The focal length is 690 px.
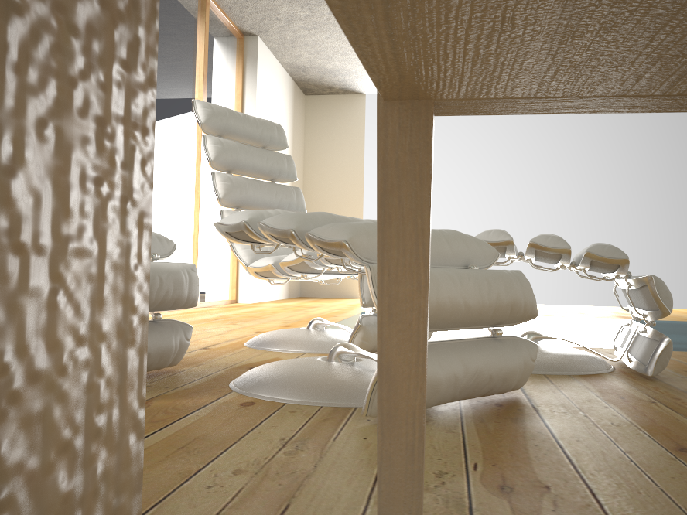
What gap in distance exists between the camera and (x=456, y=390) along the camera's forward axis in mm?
1403

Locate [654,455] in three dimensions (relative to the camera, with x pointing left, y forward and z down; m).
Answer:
(-0.50, 1.13, 0.32)

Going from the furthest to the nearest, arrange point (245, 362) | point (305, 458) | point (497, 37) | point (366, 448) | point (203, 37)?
1. point (203, 37)
2. point (245, 362)
3. point (366, 448)
4. point (305, 458)
5. point (497, 37)

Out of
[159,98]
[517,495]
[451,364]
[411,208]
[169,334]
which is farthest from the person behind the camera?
[159,98]

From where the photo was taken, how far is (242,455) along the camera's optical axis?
41.1 inches

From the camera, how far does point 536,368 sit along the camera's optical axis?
207cm

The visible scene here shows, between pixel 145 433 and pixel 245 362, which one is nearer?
pixel 145 433

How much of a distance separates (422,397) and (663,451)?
0.90 meters

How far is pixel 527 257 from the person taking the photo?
214cm

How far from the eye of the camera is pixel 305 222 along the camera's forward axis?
1486mm

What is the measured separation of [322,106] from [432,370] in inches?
285

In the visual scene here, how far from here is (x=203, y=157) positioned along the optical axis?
5.25 meters

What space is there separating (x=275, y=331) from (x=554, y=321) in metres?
2.65

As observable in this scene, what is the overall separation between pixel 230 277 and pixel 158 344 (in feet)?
14.3

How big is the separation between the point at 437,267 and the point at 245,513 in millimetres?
871

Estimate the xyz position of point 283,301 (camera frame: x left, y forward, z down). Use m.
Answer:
(0.59, 6.69, 0.43)

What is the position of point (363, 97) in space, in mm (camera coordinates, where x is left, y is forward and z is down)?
(-235, 8198, -1915)

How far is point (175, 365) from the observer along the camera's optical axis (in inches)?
74.5

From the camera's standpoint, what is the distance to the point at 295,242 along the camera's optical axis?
4.84 feet

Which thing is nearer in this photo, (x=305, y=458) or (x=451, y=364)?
(x=305, y=458)

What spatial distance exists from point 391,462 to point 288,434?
30.6 inches

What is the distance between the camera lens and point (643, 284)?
78.5 inches

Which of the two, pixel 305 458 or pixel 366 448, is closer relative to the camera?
pixel 305 458
